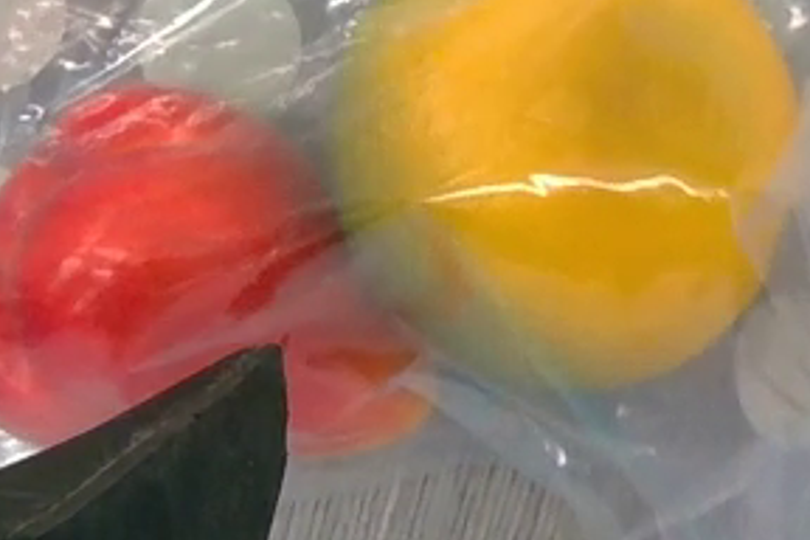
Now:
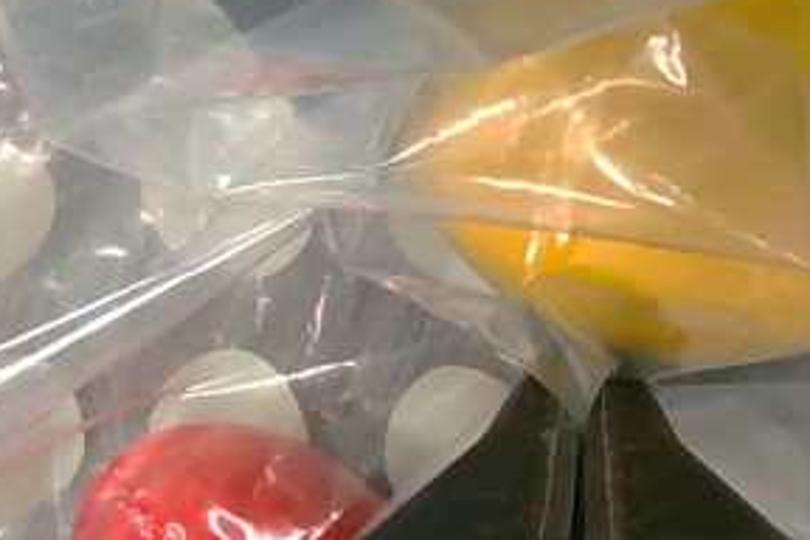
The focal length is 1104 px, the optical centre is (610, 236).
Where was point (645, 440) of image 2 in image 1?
on the gripper
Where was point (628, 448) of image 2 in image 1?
on the gripper
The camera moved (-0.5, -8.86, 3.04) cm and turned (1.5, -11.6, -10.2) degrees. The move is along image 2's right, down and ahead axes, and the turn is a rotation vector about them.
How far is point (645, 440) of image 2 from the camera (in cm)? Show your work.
Same point in image 1: it moves with the camera, so can't triangulate
Estimated depth ≈ 10.8 cm
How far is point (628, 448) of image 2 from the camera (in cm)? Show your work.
Same point in image 1: it moves with the camera, so can't triangulate
Estimated depth ≈ 10.5 cm
